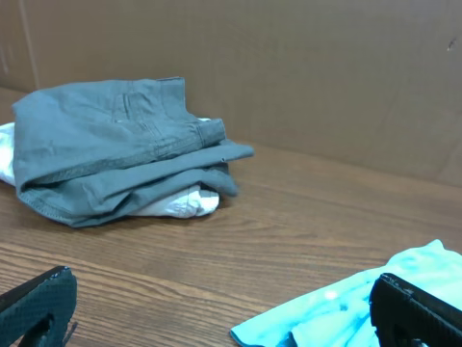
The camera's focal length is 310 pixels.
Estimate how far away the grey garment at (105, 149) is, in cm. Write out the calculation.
Physical span ≈ 25.2 cm
Endpoints: (14, 168), (222, 126)
Span in pixels = √((222 - 14)² + (168 - 126)²) = 212 px
Distance = focal length × physical span / span in pixels = 310 × 25.2 / 212 = 36.8 cm
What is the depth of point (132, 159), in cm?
36.1
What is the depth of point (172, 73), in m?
0.570
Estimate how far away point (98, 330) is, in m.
0.245
